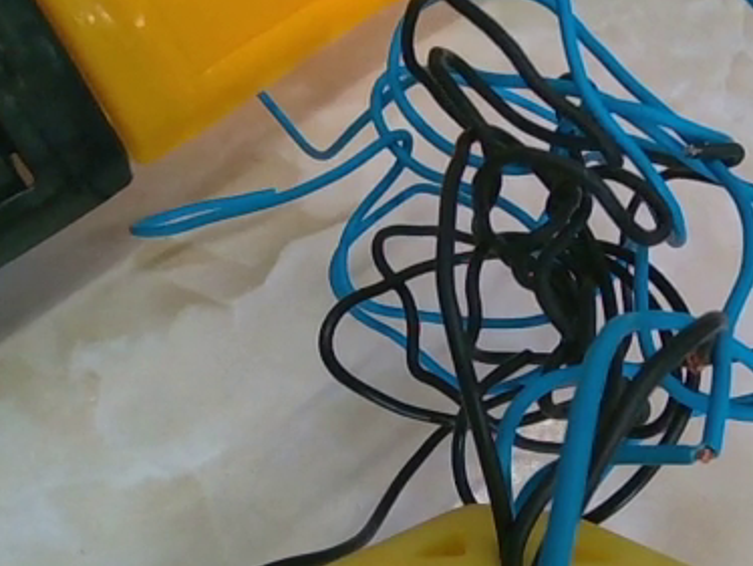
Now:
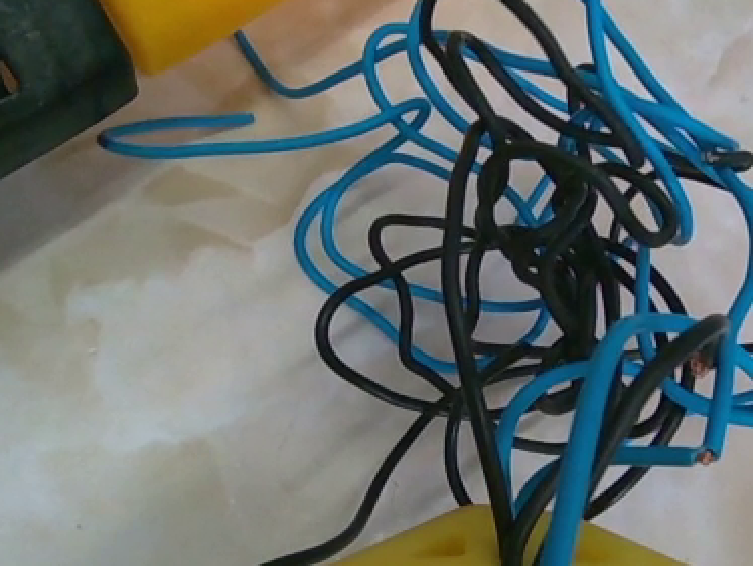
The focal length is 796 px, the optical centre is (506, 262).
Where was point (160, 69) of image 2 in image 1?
[151, 158]
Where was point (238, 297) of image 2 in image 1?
[220, 349]
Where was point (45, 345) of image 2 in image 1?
[52, 395]
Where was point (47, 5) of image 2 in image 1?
[58, 113]
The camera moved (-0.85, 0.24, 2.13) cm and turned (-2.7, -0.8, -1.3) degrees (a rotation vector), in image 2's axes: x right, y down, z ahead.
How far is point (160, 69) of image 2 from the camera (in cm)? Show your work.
Match in image 1: (151, 158)
Lens distortion: small
Without the rotation = (151, 158) rotated by (2.7, 0.8, 1.3) degrees = (165, 112)
Disparity in y = 112 − 69 = 43 px
Pixels from centre = 112 − 262 = -150 px
Depth = (focal length × move down − pixels from centre × move ahead) / disparity = (796 × 0.24 − (-150) × 2.13) / 43 = (191.04 − (-319.5)) / 43 = 510.54 / 43 = 11.9 cm
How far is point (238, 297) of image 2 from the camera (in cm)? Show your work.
Match in image 1: (220, 349)
Lens distortion: small
Without the rotation = (220, 349) rotated by (2.7, 0.8, 1.3) degrees = (232, 305)
Disparity in y = 305 − 297 = 8 px, too small to triangulate
Depth by eye ≈ 13.3 cm
